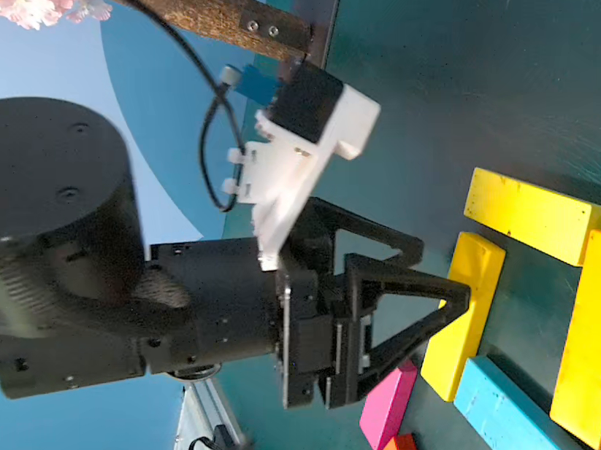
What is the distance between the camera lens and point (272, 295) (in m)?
0.251

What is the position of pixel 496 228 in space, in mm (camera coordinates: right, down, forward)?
(111, 2, 262)

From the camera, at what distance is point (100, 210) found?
19.5cm

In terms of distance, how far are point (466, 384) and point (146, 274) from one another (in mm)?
171

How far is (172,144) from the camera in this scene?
832 millimetres

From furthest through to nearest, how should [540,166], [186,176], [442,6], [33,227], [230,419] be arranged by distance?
[186,176]
[230,419]
[442,6]
[540,166]
[33,227]

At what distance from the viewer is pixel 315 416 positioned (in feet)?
1.536

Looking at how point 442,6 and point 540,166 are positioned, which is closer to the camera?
point 540,166

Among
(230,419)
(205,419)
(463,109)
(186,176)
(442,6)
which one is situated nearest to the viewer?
(463,109)

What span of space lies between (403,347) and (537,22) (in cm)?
19.2

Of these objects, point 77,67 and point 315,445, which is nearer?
point 315,445

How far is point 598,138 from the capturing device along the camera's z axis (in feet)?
0.707

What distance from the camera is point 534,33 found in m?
0.264

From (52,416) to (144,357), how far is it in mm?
726

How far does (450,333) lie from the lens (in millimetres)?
288

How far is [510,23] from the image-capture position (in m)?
0.285

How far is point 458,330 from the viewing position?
28.1cm

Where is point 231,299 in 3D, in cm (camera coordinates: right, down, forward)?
(-2.8, 3.2, 24.9)

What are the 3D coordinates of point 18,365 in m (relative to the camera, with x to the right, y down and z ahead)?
(-0.110, 0.054, 0.251)

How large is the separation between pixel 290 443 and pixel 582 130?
40.4 cm

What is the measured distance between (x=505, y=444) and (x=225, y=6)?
48.8 centimetres

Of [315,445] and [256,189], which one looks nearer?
[256,189]

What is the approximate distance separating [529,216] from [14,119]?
217 millimetres
